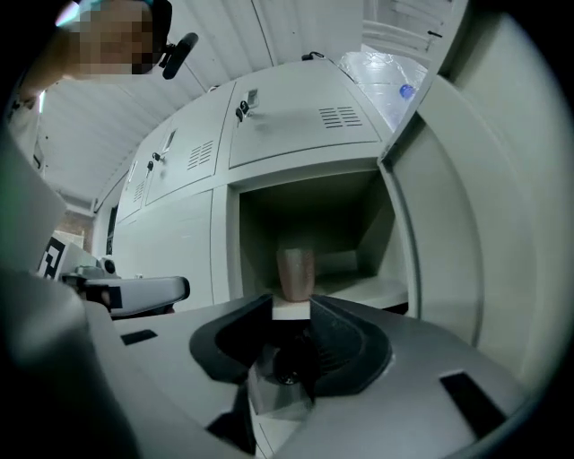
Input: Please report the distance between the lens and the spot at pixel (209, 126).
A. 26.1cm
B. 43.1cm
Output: A
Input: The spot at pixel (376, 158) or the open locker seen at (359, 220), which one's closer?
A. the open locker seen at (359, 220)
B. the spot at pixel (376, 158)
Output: B
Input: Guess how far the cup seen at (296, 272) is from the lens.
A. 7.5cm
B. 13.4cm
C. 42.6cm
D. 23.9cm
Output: D
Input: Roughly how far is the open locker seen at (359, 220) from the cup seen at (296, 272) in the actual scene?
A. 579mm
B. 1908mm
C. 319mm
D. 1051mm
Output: C
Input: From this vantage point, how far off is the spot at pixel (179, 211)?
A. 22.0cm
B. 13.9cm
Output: A
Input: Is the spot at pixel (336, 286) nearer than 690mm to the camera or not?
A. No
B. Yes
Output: B
